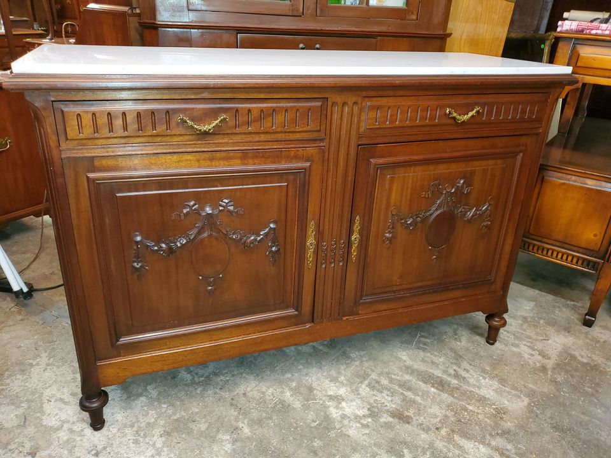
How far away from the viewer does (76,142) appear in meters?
1.04

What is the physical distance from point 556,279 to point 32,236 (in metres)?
2.58

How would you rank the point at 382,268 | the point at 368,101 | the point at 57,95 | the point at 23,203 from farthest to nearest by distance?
the point at 23,203 → the point at 382,268 → the point at 368,101 → the point at 57,95

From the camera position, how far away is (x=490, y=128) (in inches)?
55.9

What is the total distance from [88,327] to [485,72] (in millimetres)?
1268

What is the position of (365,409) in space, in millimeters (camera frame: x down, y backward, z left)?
(550, -1456, -183)

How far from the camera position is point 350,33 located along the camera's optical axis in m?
2.14

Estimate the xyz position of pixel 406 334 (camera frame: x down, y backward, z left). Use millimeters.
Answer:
(401, -1810, -382)

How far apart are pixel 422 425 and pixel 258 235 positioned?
742 mm

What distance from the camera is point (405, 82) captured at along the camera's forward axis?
1238 mm

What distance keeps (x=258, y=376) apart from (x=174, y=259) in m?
0.55

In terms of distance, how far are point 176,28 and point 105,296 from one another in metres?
1.22

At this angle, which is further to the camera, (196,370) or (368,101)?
(196,370)

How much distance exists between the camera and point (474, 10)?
229 cm

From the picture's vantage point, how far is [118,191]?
1.11 meters

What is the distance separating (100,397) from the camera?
4.29 ft

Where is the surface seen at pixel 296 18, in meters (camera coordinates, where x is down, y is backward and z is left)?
(-0.91, -2.05, 0.04)

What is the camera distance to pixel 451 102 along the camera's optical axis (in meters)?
1.33

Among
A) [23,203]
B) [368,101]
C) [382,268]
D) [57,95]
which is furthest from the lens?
[23,203]

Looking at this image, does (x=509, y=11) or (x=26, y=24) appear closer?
(x=509, y=11)

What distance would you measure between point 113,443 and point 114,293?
43 centimetres

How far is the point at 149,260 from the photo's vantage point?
4.00ft

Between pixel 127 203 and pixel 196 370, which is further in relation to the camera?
pixel 196 370
